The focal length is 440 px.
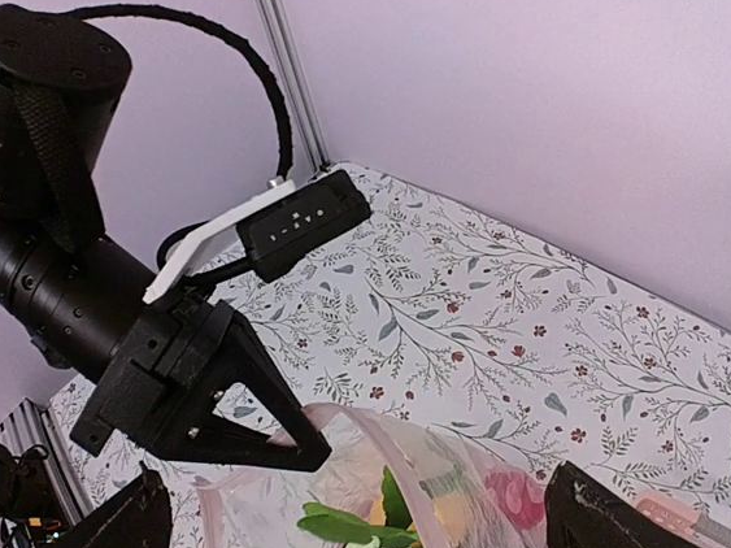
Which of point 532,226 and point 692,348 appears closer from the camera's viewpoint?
point 692,348

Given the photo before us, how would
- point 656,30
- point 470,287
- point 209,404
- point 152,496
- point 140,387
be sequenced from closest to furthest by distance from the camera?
1. point 152,496
2. point 140,387
3. point 209,404
4. point 656,30
5. point 470,287

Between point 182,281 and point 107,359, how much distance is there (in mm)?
44

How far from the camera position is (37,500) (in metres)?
0.423

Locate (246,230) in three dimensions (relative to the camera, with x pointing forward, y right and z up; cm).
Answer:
(16.7, -4.6, 1.7)

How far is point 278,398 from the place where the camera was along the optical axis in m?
0.180

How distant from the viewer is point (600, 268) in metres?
0.567

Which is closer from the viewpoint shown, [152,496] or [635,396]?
[152,496]

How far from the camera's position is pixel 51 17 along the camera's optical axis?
11.3 centimetres

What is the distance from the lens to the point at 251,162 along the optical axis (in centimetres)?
78.0

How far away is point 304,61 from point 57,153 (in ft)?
2.310

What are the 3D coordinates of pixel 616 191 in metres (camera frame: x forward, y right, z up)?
(0.480, 0.309, 0.100)

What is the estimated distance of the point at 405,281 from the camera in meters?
0.613

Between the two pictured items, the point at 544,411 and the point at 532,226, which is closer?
the point at 544,411

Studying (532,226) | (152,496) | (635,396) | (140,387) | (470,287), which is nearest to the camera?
(152,496)

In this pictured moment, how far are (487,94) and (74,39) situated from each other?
0.509m

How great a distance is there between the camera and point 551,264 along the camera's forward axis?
0.580 meters

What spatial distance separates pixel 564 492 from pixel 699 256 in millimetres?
512

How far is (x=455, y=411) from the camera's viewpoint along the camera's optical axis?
47.1cm

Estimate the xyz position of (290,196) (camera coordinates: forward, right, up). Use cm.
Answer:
(16.9, -2.9, 3.0)

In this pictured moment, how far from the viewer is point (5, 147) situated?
103 millimetres

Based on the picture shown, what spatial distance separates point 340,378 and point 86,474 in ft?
1.274

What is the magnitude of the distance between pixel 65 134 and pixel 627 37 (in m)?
0.473
